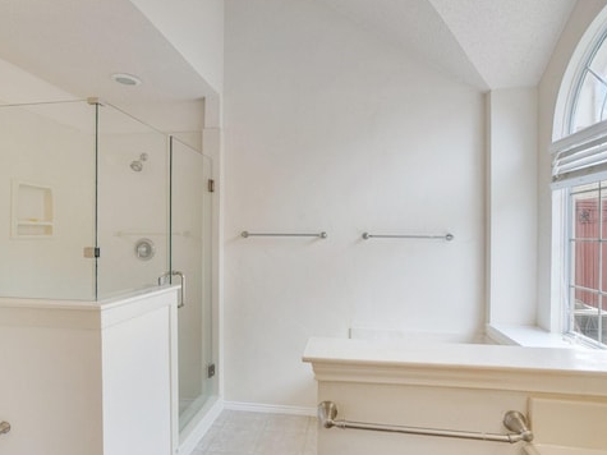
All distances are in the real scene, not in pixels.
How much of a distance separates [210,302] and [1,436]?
1326 millimetres

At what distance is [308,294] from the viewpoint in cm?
245

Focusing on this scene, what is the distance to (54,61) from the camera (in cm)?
193

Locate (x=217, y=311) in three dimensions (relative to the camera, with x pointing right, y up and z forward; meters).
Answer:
(-0.63, -0.61, 2.49)

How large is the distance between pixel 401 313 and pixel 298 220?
956 mm

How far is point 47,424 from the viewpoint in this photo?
1.29m

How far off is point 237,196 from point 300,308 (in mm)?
933

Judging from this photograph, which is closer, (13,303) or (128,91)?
(13,303)

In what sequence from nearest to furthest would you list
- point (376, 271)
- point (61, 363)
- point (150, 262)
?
point (61, 363) < point (150, 262) < point (376, 271)

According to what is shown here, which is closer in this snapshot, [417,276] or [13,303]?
[13,303]

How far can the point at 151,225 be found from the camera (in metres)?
2.17

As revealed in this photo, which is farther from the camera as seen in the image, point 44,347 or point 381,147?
point 381,147

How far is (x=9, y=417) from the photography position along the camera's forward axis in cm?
130

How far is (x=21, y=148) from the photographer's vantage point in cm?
191

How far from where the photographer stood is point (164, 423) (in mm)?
1727

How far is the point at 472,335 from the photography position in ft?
7.52

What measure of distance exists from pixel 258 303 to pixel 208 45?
1775 mm

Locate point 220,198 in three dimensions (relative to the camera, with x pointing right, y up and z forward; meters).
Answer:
(-0.60, 0.20, 2.51)

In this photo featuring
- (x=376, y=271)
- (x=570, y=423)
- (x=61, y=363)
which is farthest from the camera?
(x=376, y=271)

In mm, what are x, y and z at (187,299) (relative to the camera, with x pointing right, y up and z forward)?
(-800, -499, 2342)

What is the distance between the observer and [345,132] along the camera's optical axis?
2.44m

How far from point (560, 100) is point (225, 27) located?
2.18 metres

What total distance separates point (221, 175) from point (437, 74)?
1.61 meters
